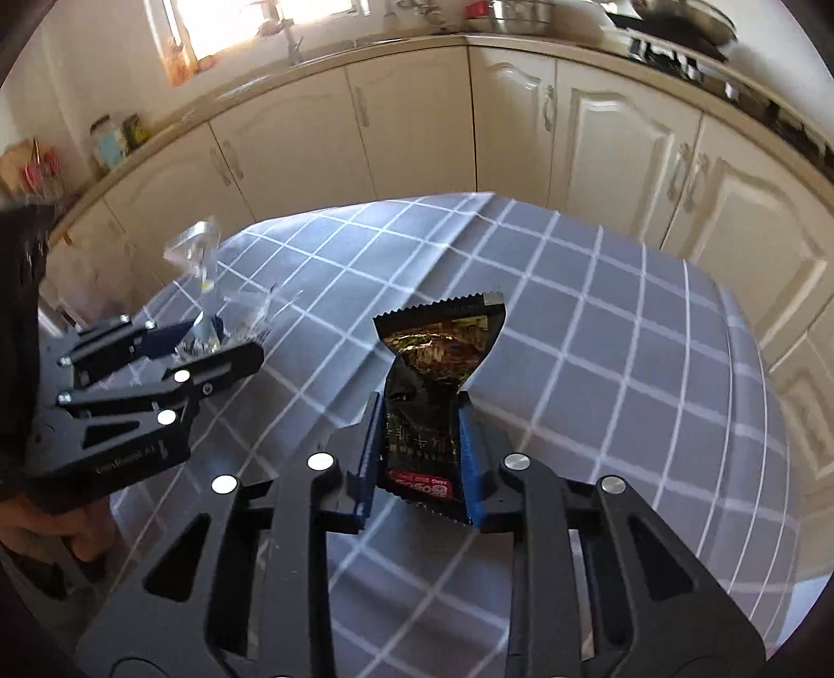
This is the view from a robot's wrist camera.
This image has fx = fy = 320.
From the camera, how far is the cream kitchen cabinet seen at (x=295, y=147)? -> Approx. 32.9 inches
